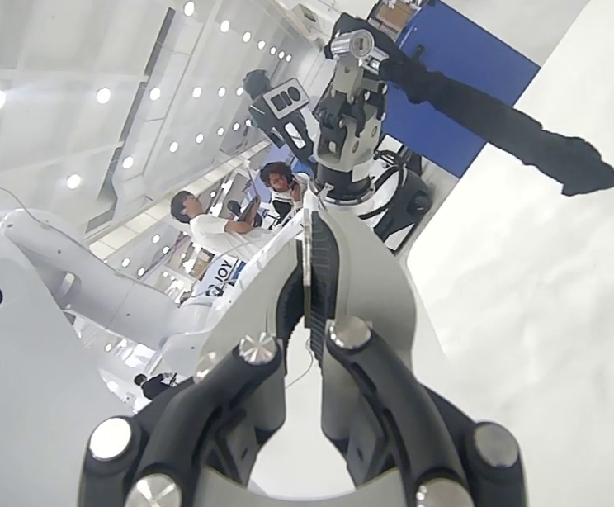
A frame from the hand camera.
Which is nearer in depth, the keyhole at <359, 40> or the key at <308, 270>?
key
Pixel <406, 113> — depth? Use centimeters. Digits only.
118.9
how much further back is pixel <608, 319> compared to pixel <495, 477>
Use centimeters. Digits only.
26.8
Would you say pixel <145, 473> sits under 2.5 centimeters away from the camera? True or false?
False
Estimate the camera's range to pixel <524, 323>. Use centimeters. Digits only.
41.6
